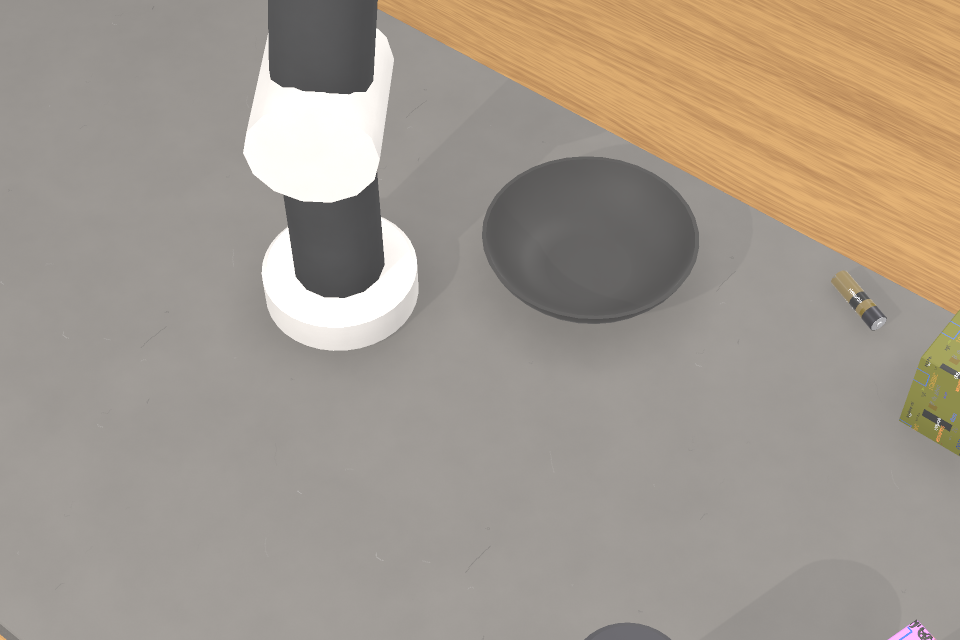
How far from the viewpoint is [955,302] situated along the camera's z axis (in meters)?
2.094

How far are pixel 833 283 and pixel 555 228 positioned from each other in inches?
8.35

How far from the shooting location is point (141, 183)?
1243mm

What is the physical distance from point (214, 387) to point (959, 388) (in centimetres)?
51.1

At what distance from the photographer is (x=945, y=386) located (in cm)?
104.1

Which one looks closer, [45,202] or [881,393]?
[881,393]

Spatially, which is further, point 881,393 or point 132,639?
point 881,393

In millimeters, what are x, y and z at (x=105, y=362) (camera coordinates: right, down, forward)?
(-270, 31, 1133)

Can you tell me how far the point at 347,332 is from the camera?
3.666 ft

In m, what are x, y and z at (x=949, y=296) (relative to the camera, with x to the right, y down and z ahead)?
(0.627, -0.031, 2.100)

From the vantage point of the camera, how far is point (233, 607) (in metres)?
1.010

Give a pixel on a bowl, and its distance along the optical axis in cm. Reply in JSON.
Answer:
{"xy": [590, 239], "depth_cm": 119.8}

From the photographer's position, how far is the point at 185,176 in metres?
1.247

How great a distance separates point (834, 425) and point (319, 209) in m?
0.386

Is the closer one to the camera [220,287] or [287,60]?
[287,60]

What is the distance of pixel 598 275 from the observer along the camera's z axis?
3.857ft

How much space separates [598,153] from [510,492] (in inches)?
12.89

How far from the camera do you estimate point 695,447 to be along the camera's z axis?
42.68 inches
